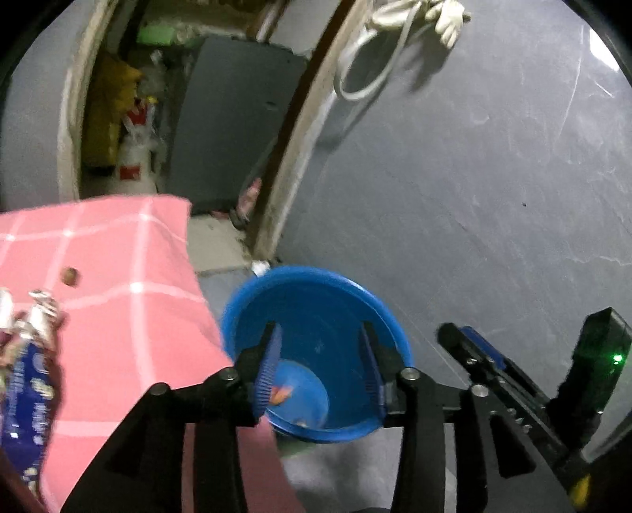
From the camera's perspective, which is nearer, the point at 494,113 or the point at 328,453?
the point at 494,113

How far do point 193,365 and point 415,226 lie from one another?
60.9 cm

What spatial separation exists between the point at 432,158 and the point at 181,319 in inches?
25.05

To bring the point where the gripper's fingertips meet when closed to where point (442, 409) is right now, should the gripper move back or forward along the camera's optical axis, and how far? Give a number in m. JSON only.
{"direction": "back", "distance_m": 0.074}

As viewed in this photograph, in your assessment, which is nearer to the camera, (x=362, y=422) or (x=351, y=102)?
(x=362, y=422)

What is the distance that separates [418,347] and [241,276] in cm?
68.7

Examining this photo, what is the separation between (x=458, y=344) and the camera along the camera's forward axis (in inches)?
5.61

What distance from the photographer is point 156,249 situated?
0.190 meters

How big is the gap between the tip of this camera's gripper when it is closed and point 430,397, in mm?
77

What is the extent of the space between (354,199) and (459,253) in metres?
0.374

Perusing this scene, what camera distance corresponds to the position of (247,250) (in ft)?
3.410

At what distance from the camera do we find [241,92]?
30.03 inches

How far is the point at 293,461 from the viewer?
445 millimetres

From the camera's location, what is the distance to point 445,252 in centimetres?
55.1

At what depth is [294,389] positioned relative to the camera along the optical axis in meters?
0.485

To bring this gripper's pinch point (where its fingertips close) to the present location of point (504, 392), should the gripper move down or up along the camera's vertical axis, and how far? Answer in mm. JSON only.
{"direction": "down", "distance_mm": 33}

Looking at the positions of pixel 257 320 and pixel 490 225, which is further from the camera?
pixel 490 225

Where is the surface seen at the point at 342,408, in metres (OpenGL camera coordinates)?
(0.050, -0.292, -0.434)

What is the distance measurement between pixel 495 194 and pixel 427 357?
18.84 inches

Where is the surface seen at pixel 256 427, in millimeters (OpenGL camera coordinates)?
(-42, -109, -134)

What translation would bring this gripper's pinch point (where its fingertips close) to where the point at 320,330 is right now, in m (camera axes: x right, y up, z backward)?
(0.005, -0.093, -0.340)

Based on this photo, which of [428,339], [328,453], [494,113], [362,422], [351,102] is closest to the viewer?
[362,422]

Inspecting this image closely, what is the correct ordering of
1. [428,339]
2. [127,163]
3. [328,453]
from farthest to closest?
[127,163], [428,339], [328,453]

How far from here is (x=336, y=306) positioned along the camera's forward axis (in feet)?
1.401

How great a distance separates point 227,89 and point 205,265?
72.0 centimetres

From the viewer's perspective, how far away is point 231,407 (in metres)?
0.065

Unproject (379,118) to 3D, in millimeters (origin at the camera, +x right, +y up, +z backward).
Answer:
(189, 449, -624)
